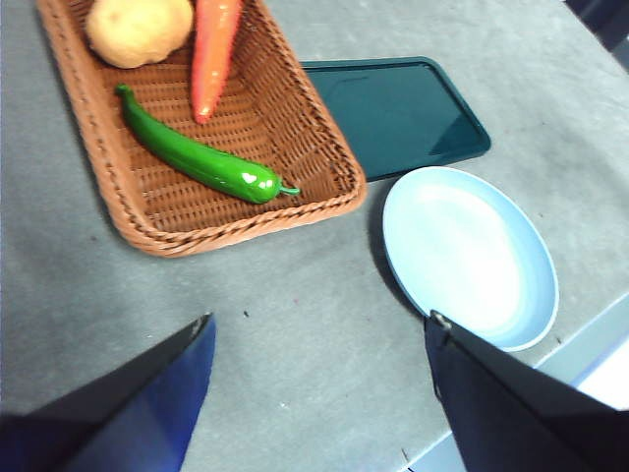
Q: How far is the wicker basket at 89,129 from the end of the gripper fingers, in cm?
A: 24.7 cm
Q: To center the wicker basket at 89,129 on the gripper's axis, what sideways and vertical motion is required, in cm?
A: 15.4 cm left; 3.4 cm up
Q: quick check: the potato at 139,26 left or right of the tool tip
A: left
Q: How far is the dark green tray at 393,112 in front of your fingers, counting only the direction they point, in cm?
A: 43.9 cm
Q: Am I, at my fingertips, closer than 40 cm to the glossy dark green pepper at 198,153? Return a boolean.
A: true
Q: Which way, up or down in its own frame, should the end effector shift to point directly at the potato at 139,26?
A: up
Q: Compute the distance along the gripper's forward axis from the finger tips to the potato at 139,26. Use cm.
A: 29.0 cm
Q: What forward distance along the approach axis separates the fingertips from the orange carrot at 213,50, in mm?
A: 318 mm
